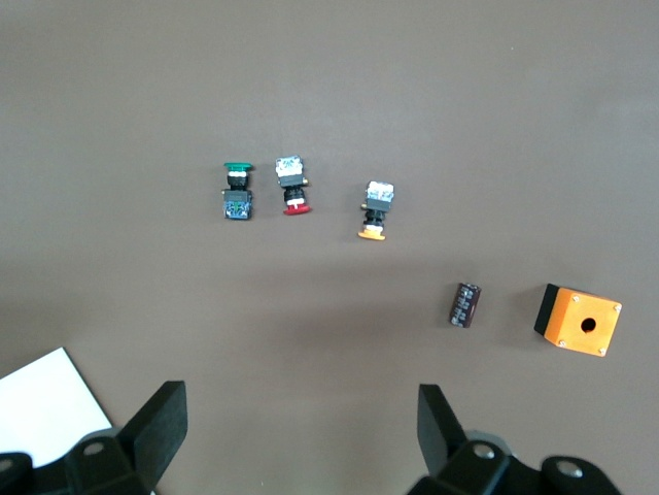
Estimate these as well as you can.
Point (522, 320) is at a depth of 60.4cm.
The z-distance from the camera to point (620, 404) is 62.2cm.
In this image, the depth of point (31, 79) is roughly 55.9cm.
